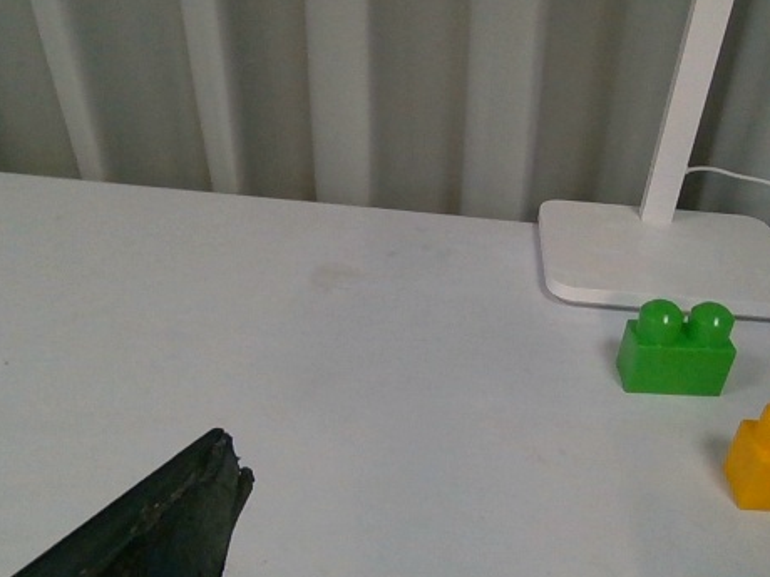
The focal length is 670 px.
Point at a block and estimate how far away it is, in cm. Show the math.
Location: (670, 353)
Edge pixels: (620, 344), (736, 351)
Size in pixels = √((736 - 620)² + (351 - 344)²) = 116 px
Actual size ≈ 7.3 cm
Depth = focal length × actual size / size in pixels = 670 × 7.3 / 116 = 42.2 cm
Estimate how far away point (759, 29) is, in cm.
60.7
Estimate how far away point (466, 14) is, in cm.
62.3
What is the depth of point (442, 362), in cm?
47.4
